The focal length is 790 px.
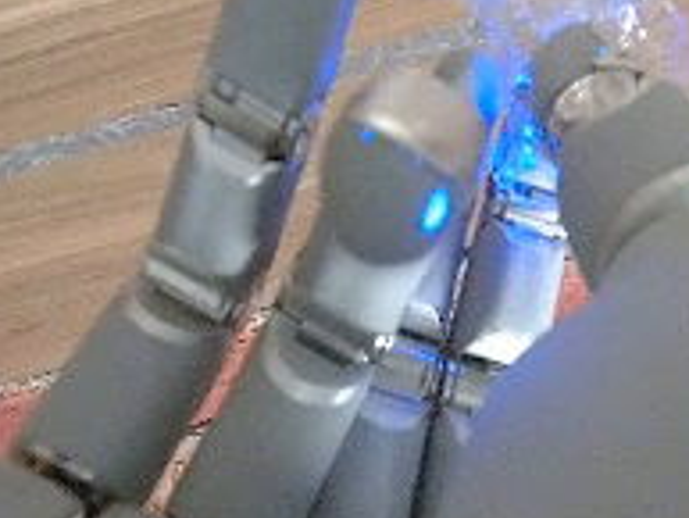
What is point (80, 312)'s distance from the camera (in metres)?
0.520

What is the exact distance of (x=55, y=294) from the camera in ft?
1.608

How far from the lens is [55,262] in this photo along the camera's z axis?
0.453 metres

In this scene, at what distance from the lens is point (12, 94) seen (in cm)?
32.4

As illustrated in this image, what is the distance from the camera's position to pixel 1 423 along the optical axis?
594 millimetres

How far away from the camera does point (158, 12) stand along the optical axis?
30.5cm
